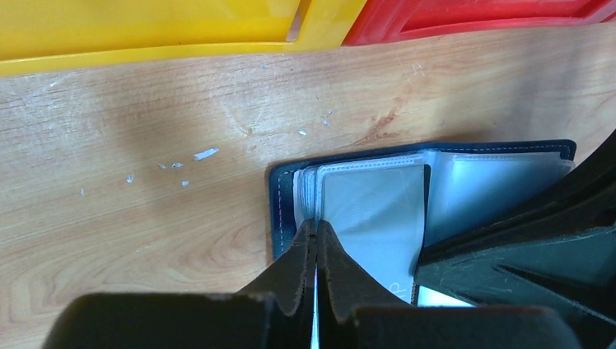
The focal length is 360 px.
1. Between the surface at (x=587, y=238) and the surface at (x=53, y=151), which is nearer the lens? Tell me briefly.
the surface at (x=53, y=151)
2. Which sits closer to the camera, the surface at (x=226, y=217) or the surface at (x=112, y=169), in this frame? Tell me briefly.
the surface at (x=112, y=169)
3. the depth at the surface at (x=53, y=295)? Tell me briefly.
12.6 centimeters from the camera.
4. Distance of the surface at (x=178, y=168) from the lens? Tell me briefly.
Looks like 12.8 centimeters.
